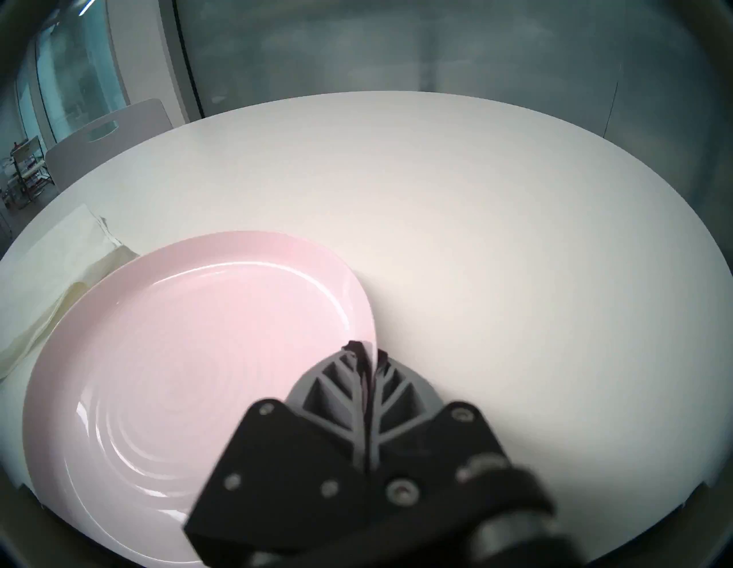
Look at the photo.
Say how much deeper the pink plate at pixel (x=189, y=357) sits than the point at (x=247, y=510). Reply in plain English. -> By about 3.9 in.
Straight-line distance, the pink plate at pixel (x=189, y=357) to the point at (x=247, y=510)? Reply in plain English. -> Roughly 4.8 in in a straight line.
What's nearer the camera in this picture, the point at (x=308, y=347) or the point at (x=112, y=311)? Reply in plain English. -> The point at (x=308, y=347).
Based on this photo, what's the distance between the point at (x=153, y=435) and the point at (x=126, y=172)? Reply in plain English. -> I'd say 17.4 in.
